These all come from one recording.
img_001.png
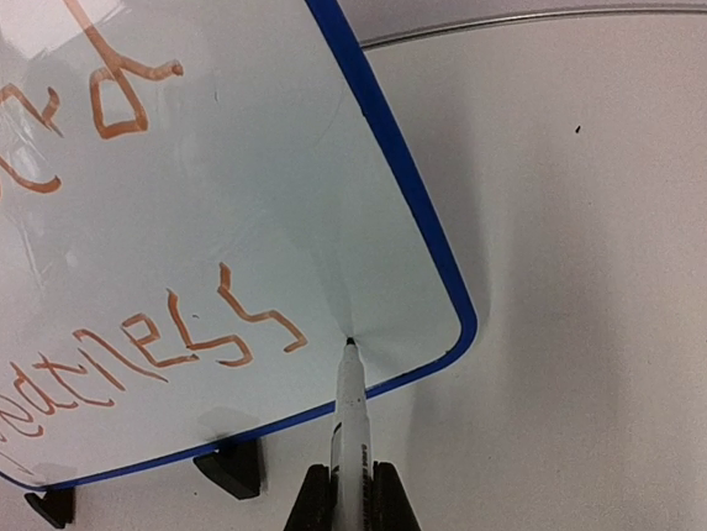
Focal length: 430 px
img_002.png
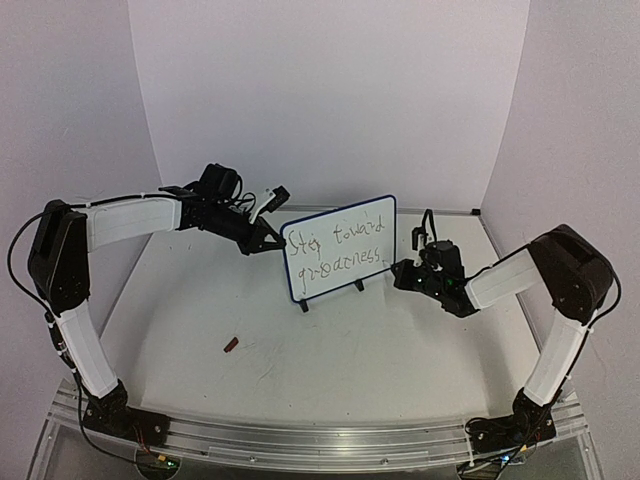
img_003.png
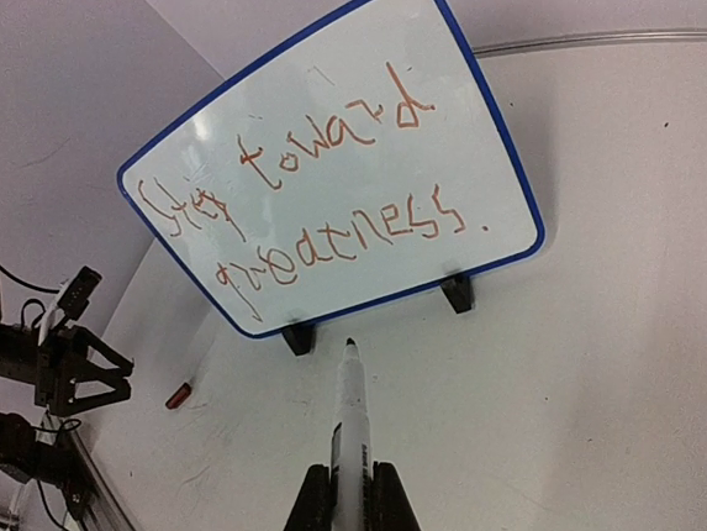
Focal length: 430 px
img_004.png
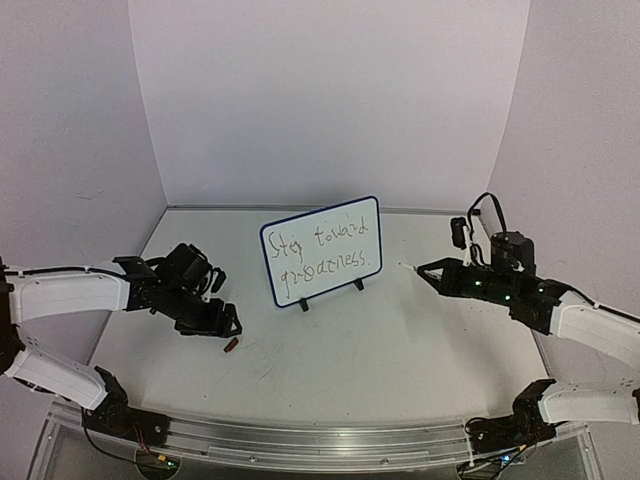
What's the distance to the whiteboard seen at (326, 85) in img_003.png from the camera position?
about 25.2 cm
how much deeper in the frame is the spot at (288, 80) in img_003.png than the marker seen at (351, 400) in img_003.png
about 14.1 cm
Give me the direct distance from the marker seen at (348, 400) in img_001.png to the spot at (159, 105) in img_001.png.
about 8.9 cm
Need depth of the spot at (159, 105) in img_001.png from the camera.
about 8.4 cm
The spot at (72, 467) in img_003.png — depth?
about 51.1 cm
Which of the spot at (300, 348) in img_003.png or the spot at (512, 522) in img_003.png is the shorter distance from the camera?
the spot at (512, 522) in img_003.png
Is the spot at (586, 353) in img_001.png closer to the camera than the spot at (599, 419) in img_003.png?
yes
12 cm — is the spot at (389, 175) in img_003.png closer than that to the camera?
no
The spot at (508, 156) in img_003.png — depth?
about 25.6 cm
